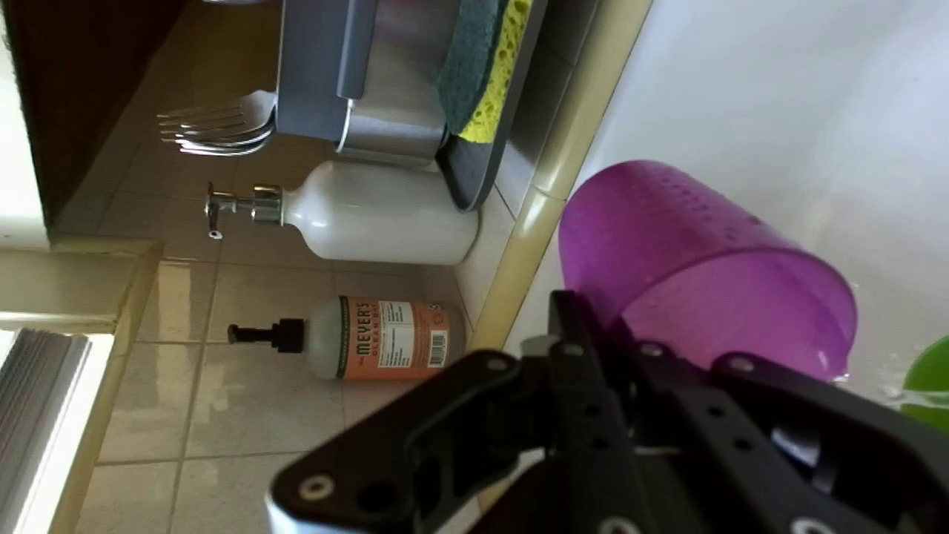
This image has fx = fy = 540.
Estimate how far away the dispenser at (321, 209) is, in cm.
40.1
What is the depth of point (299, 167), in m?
0.638
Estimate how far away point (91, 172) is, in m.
0.573
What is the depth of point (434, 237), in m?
0.444
